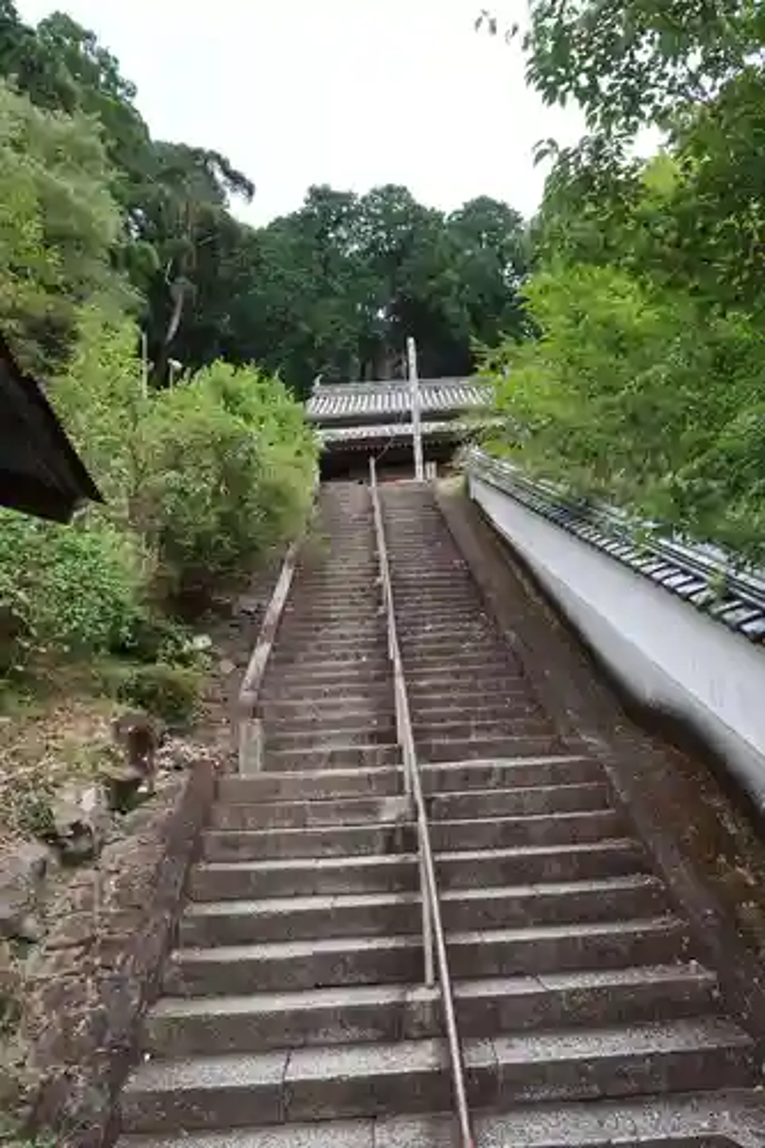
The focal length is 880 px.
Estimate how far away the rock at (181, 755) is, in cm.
709.8
